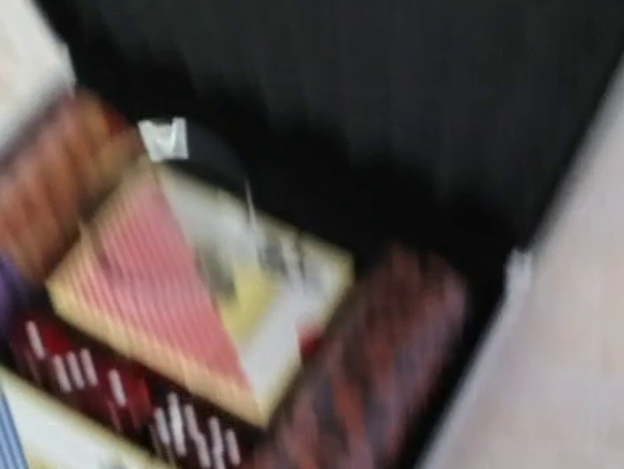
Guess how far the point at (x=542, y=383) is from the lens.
around 11.9 in

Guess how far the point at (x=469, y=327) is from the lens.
around 11.0 in

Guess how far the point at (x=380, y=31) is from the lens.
around 8.8 in

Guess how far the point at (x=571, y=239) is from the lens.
around 13.2 in

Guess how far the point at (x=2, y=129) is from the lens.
around 14.2 in

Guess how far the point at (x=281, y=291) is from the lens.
around 11.4 in

